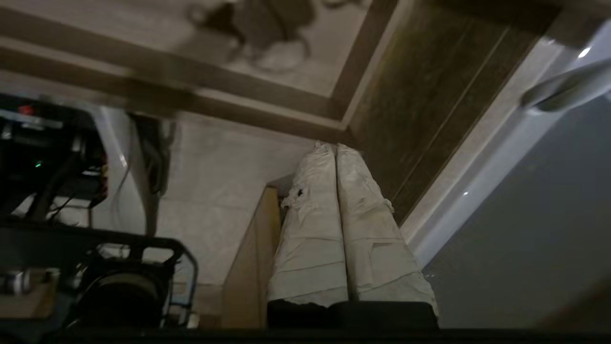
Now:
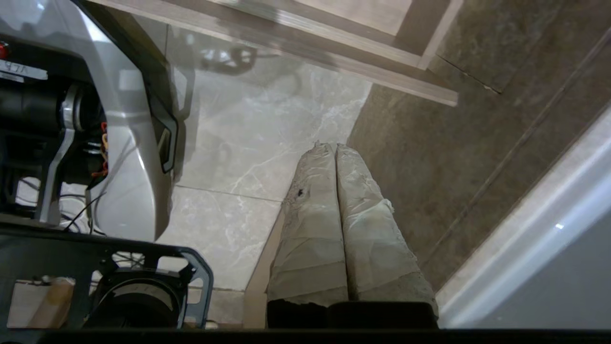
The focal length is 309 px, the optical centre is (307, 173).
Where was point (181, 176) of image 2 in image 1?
[166, 190]
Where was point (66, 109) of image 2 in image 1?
[73, 147]
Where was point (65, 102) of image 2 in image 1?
[73, 143]
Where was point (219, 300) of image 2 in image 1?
[200, 293]
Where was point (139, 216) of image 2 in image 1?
[132, 228]
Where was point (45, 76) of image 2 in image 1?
[60, 126]
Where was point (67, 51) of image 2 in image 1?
[78, 109]
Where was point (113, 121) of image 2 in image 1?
[112, 158]
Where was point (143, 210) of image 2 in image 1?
[135, 223]
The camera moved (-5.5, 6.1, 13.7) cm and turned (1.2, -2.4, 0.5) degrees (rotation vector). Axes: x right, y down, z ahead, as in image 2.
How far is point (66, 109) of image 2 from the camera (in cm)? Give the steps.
Match in image 1: (73, 147)
Lens distortion: small
With the camera's turn undone = (73, 147) rotated by (-1.2, 2.4, -0.5) degrees = (93, 156)
Disparity in y = 156 - 109 = 47 px
Pixels from centre = 156 - 173 = -17 px
Depth = (focal length × move down - pixels from centre × move ahead) / disparity = (309 × 6.1 - (-17) × 13.7) / 47 = (1884.9 - (-232.9)) / 47 = 2117.8 / 47 = 45.1 cm
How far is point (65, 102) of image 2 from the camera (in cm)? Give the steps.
Match in image 1: (73, 143)
Lens distortion: small
With the camera's turn undone = (73, 143) rotated by (-1.2, 2.4, -0.5) degrees = (93, 152)
Disparity in y = 152 - 102 = 50 px
Pixels from centre = 152 - 173 = -21 px
Depth = (focal length × move down - pixels from centre × move ahead) / disparity = (309 × 6.1 - (-21) × 13.7) / 50 = (1884.9 - (-287.7)) / 50 = 2172.6 / 50 = 43.5 cm
